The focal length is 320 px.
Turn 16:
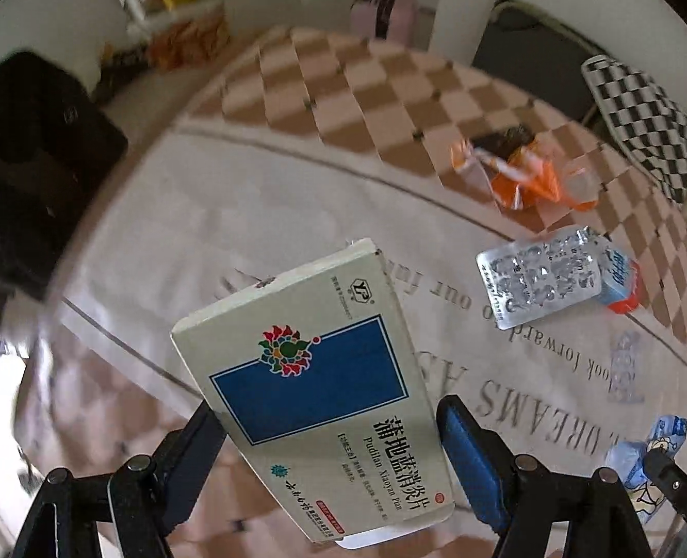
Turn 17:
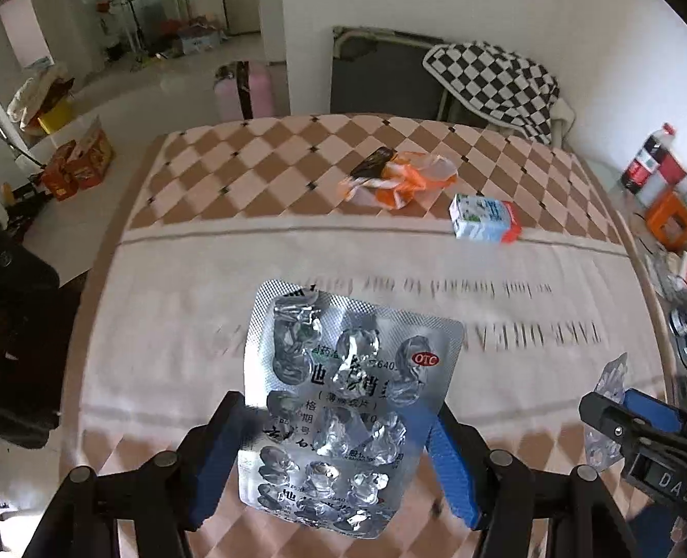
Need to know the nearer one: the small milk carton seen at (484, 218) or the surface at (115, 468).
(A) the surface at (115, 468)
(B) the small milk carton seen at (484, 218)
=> (A) the surface at (115, 468)
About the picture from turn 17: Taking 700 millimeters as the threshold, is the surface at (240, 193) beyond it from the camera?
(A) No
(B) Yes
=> (A) No
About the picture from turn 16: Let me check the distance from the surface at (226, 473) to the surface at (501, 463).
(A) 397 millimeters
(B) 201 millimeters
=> (B) 201 millimeters
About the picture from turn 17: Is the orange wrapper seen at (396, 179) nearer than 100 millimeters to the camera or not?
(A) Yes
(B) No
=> (B) No
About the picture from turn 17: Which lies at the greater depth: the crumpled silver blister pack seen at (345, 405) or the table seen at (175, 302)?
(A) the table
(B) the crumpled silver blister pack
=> (A) the table
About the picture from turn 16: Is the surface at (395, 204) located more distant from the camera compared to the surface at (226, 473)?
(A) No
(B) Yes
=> (B) Yes
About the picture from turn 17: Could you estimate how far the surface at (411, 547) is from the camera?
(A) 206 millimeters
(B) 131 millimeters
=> (A) 206 millimeters
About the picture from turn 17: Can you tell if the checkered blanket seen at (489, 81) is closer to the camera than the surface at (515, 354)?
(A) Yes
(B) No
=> (B) No
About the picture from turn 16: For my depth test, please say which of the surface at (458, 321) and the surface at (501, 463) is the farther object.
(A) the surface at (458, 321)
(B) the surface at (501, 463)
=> (A) the surface at (458, 321)
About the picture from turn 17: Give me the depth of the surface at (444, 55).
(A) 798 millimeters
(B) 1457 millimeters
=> (A) 798 millimeters
